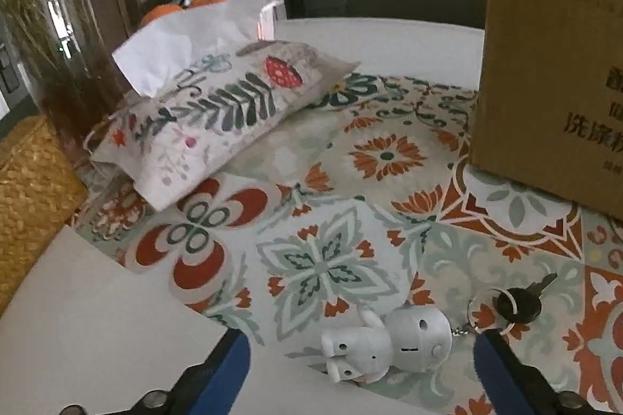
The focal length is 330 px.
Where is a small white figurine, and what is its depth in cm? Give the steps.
Location: (413, 339)
Endpoints: (325, 354), (450, 327)
Apparent span = √((450 - 325)² + (354 - 327)²) = 128 px
Physical span ≈ 4.8 cm
Depth = focal length · physical span / apparent span = 330 · 4.8 / 128 = 12.4 cm
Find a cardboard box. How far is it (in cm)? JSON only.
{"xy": [622, 101], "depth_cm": 11.7}
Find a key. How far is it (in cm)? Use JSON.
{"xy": [521, 307], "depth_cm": 13.9}
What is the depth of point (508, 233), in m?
0.173
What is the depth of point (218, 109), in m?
0.201
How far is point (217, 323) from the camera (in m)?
0.151
